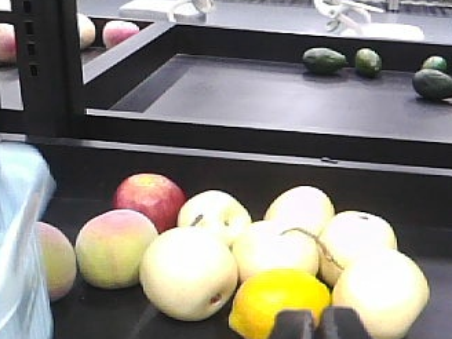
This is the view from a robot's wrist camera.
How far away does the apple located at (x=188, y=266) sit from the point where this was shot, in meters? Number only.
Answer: 0.591
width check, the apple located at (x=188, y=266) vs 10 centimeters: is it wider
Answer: No
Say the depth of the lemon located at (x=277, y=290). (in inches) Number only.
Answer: 22.6
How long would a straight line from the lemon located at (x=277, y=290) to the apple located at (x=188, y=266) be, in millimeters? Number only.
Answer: 82
